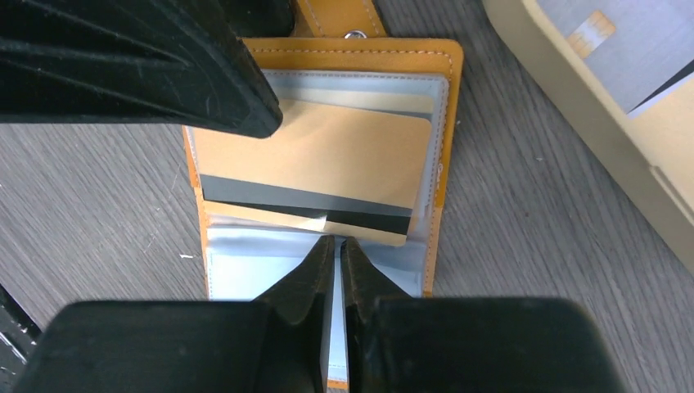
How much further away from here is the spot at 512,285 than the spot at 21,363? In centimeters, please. 12
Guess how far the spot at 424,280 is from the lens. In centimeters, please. 14
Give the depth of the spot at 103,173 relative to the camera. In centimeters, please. 16
